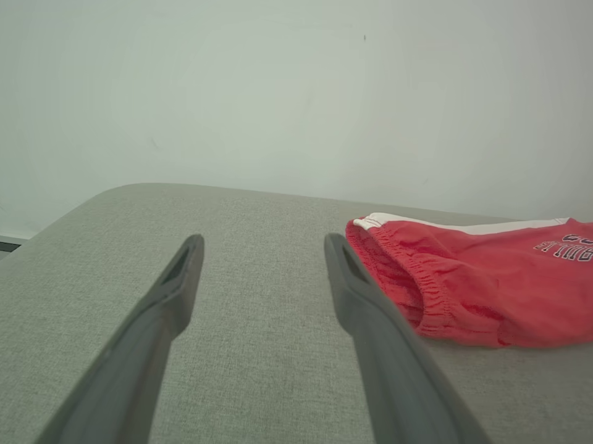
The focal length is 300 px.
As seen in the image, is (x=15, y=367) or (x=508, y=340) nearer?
(x=15, y=367)

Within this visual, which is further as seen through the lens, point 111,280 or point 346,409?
point 111,280

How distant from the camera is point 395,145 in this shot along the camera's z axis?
2.119ft

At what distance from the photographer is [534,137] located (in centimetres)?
64.3

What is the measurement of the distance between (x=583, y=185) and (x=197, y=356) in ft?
2.792

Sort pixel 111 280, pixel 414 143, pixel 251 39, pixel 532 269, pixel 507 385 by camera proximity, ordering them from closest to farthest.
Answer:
pixel 507 385 < pixel 111 280 < pixel 532 269 < pixel 251 39 < pixel 414 143

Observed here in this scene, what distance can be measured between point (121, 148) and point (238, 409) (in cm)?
63.7

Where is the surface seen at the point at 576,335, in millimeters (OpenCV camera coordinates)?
(219, 89, 246)

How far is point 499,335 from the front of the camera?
0.822 feet

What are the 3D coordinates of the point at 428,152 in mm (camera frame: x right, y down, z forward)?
(270, -143, 654)

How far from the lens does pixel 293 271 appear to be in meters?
0.308

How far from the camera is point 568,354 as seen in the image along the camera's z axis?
264 mm

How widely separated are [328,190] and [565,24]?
501mm

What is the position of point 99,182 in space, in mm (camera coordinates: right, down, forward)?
(-469, -97, 665)

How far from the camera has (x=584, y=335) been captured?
0.809ft

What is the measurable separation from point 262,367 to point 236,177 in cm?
51.2

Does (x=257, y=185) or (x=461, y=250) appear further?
(x=257, y=185)

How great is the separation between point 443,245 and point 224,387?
25.0 centimetres

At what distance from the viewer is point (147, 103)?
1.952 feet

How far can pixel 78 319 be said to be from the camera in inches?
8.88

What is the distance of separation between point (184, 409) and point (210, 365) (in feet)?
0.109

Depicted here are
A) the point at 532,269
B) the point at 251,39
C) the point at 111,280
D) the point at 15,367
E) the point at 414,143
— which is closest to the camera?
the point at 15,367

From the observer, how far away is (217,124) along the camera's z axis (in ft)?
2.027
